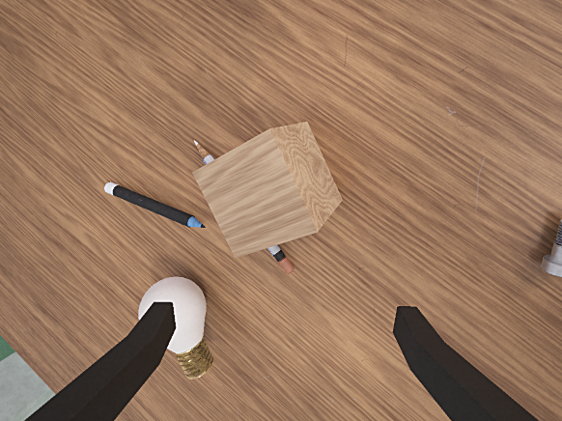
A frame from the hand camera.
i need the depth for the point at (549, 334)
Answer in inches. 6.5
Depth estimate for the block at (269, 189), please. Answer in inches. 5.7
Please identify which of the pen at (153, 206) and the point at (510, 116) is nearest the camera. point at (510, 116)
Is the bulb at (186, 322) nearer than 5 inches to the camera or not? nope
